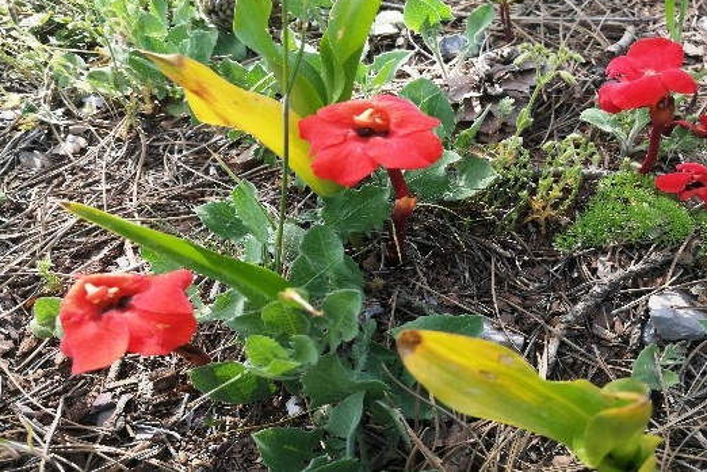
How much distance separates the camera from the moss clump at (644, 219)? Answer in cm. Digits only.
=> 42.3
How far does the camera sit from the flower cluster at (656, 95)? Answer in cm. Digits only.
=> 41.4
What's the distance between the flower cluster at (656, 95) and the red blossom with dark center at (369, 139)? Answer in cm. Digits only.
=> 11.7
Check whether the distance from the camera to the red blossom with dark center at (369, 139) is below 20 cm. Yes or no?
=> No
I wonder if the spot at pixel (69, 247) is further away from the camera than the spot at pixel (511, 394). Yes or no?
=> Yes
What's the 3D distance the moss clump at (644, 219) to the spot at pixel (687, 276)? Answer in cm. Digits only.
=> 2.9
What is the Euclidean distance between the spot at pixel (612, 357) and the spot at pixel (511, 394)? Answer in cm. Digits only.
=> 10.3
